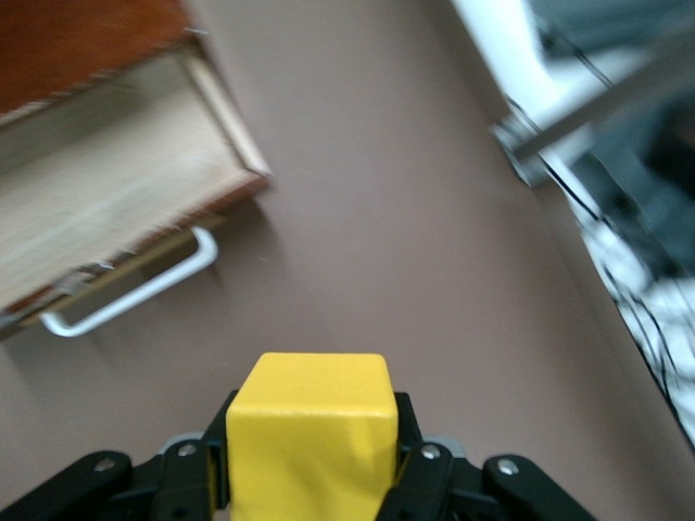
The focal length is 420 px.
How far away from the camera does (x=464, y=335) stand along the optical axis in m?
0.574

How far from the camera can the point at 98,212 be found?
1.362 ft

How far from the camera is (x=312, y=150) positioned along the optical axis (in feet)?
1.850

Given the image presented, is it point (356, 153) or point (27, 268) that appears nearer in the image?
point (27, 268)

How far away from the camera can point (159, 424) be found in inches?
20.89

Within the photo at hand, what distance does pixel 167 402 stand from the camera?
20.98 inches

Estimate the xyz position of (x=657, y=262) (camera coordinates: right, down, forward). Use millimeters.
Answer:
(378, 0, 512)

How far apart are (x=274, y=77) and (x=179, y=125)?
0.621ft

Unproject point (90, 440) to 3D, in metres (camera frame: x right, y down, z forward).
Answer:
(-0.326, 0.224, 0.522)

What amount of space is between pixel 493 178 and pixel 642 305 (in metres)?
0.251

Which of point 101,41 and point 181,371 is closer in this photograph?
point 101,41

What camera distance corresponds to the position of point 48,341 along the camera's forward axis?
1.711ft

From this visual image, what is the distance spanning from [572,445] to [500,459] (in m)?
0.583

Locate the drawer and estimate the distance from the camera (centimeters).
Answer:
(109,206), 41.6 centimeters

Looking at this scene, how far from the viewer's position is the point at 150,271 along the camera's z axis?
0.481 m

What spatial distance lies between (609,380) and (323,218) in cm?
46.6

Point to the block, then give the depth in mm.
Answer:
(312,429), 120 mm

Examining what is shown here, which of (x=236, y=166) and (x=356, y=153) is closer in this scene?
(x=236, y=166)

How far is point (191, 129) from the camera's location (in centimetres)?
42.7
